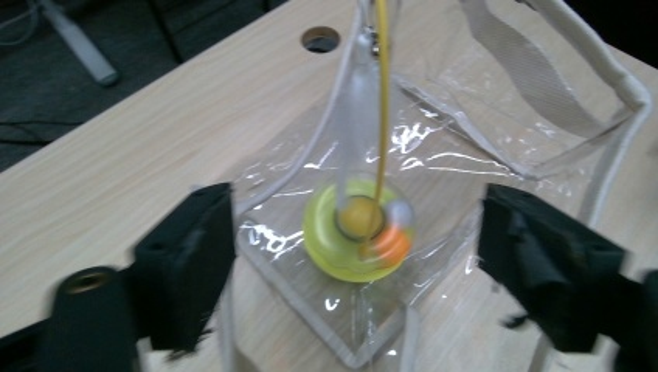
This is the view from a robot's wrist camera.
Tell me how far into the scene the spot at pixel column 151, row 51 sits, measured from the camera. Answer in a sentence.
The spot at pixel column 151, row 51 appears at a camera distance of 129.2 centimetres.

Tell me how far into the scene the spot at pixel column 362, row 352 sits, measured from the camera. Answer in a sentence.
The spot at pixel column 362, row 352 appears at a camera distance of 25.9 centimetres.

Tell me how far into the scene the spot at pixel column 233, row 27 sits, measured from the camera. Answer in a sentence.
The spot at pixel column 233, row 27 appears at a camera distance of 135.5 centimetres.

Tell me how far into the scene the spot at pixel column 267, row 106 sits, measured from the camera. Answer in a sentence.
The spot at pixel column 267, row 106 appears at a camera distance of 37.4 centimetres.

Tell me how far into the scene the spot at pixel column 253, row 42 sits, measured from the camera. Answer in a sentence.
The spot at pixel column 253, row 42 appears at a camera distance of 41.9 centimetres.

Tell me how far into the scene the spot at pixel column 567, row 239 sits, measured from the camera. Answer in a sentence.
The spot at pixel column 567, row 239 appears at a camera distance of 6.8 centimetres.

